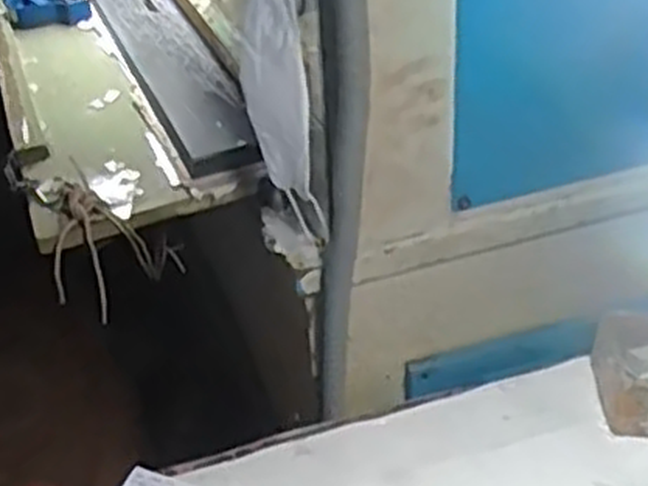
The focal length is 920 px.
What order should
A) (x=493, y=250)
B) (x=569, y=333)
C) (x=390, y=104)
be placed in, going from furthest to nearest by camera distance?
(x=569, y=333), (x=493, y=250), (x=390, y=104)

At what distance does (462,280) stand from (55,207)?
40.2cm

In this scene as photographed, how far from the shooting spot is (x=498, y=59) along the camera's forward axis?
0.798 meters

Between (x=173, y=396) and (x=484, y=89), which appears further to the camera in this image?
(x=173, y=396)

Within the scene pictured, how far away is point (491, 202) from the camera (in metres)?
0.861

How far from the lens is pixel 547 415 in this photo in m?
0.912

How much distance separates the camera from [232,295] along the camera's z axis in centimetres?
197.0

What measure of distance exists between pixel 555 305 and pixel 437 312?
0.133 metres

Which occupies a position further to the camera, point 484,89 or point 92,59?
point 92,59

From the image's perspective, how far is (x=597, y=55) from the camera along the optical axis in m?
0.842

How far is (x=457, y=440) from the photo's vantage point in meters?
0.875

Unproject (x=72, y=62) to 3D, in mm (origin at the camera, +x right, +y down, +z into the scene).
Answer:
(-344, -248, 1225)

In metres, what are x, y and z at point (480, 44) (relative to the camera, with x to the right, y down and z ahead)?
(0.124, -0.161, 0.780)

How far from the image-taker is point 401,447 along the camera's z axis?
33.92 inches

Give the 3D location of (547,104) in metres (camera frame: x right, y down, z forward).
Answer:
(0.190, -0.120, 0.844)

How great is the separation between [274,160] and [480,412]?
0.322 m

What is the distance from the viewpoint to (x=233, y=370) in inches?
78.05

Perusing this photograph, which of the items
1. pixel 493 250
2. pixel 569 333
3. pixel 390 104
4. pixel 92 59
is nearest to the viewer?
pixel 390 104

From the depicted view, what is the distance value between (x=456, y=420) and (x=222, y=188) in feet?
1.032

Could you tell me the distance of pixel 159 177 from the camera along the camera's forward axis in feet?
3.056

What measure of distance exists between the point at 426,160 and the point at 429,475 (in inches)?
10.99

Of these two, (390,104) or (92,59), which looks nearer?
(390,104)

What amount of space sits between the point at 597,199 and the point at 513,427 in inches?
8.88
